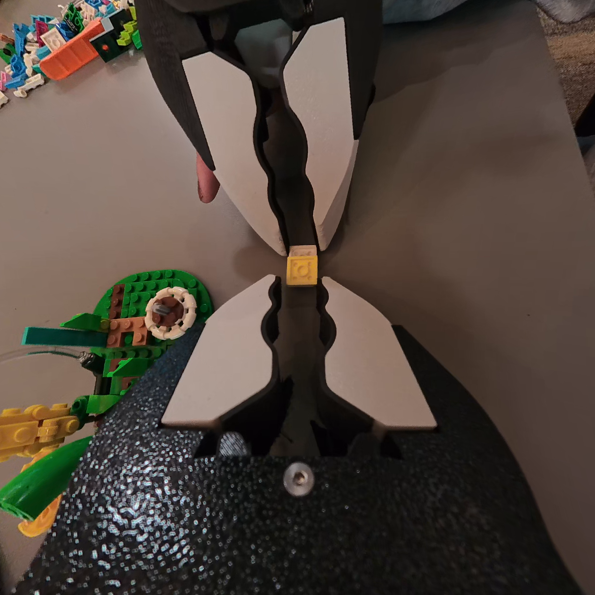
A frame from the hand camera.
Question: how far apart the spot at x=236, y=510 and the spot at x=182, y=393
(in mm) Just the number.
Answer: 34

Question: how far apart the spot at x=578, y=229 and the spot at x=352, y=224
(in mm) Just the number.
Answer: 115

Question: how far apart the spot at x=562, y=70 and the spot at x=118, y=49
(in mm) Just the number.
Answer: 1550

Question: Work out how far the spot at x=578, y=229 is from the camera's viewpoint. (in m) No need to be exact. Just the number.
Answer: 0.14

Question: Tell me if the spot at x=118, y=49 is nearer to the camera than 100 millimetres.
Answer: Nope.

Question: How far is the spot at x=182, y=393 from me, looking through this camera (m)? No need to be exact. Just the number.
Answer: 0.07

